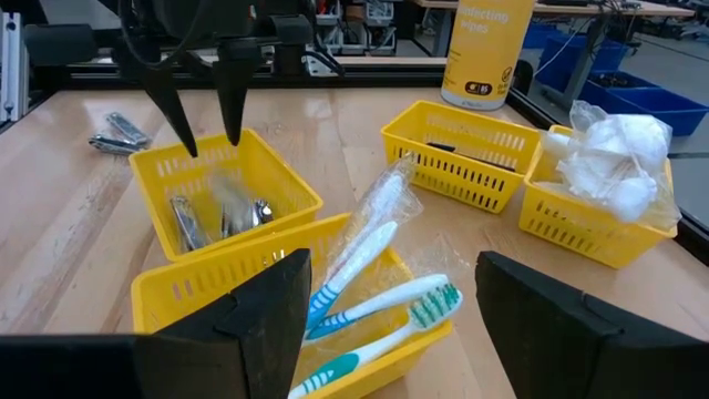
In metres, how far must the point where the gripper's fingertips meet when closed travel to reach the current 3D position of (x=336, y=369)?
0.10

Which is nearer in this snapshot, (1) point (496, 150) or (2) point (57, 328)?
(2) point (57, 328)

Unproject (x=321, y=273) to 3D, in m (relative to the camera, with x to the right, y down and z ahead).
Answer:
(-0.022, 0.045, 0.228)

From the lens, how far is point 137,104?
1.756ft

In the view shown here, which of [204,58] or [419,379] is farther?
[204,58]

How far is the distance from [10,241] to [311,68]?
471 mm

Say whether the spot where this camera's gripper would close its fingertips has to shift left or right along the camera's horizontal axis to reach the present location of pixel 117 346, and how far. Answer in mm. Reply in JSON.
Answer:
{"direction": "left", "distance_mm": 34}

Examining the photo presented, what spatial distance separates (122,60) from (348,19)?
203.7 centimetres

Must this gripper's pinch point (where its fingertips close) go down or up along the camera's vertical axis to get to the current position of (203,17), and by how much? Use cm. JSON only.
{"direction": "up", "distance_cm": 12.3}

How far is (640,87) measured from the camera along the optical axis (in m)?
2.58

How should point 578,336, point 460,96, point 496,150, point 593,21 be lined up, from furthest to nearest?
1. point 593,21
2. point 460,96
3. point 496,150
4. point 578,336

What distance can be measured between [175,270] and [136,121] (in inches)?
14.66

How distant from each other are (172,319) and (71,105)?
1.543 ft

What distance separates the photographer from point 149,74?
235 millimetres

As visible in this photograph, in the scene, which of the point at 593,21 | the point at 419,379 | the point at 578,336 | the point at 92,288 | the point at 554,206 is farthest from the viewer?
the point at 593,21

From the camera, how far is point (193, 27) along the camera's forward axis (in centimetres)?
20.6

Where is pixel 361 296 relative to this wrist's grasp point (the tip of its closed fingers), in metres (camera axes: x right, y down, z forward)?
(-0.008, 0.039, 0.107)

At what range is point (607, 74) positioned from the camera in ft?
9.35

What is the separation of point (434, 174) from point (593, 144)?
141 millimetres

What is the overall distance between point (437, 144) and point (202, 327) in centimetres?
42.9

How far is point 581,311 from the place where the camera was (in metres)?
0.07

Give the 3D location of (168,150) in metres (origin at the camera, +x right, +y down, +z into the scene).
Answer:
(-0.166, -0.046, 0.315)

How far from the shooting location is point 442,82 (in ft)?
2.15

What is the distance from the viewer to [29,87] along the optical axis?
20.06 inches

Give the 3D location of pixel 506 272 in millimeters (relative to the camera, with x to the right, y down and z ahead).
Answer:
(36, 17, 87)

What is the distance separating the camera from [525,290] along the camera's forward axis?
0.08 m

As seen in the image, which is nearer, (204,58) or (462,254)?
(462,254)
